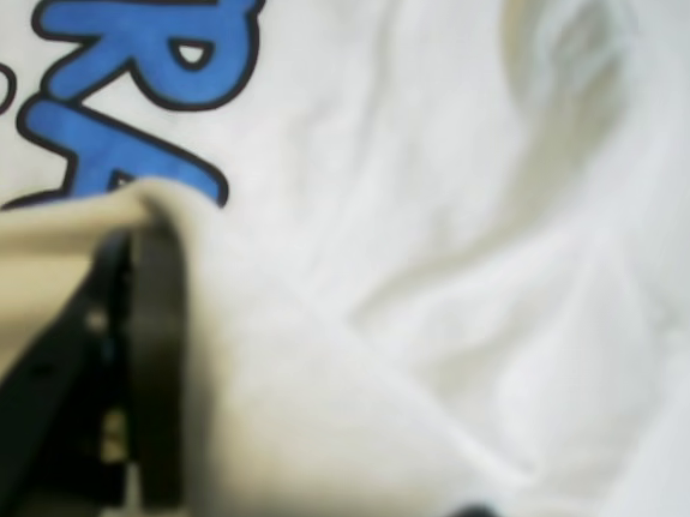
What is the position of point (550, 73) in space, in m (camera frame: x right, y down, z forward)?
(0.057, -0.053, 0.217)

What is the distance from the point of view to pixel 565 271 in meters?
0.199

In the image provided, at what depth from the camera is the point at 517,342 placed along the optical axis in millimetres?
193

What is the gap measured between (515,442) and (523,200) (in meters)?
0.067

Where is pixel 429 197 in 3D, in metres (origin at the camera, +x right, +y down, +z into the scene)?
(0.023, -0.017, 0.206)

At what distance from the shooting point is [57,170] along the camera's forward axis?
0.659ft

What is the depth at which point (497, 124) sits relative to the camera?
0.698 feet

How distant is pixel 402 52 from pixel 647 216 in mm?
83

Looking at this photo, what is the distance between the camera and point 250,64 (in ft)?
0.705

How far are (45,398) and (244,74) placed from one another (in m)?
0.160

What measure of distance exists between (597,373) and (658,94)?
0.270 feet

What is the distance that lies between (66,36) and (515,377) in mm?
177

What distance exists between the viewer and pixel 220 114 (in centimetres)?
21.0

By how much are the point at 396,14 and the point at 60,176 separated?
11.7 centimetres

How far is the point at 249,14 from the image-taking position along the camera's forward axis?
22.0cm

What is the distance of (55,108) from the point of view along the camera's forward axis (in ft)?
0.680

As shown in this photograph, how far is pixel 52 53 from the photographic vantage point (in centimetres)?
21.3

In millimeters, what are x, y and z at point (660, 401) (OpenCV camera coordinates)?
(80, 38, 195)
